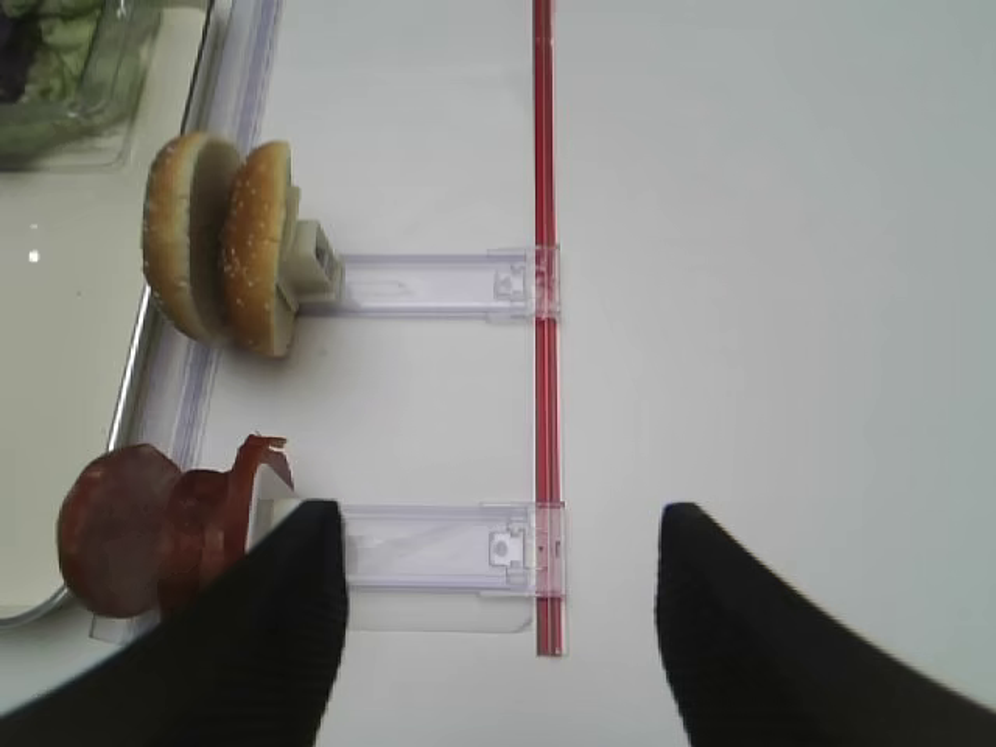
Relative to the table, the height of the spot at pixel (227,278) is 6.3 cm.
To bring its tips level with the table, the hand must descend 20.5 cm.
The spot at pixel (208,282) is 6.0 cm above the table.
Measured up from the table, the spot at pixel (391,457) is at 0.0 cm.
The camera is 32.7 cm above the table.
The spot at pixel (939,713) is 25.4 cm above the table.
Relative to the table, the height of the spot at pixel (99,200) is 0.0 cm.
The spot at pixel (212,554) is 5.5 cm above the table.
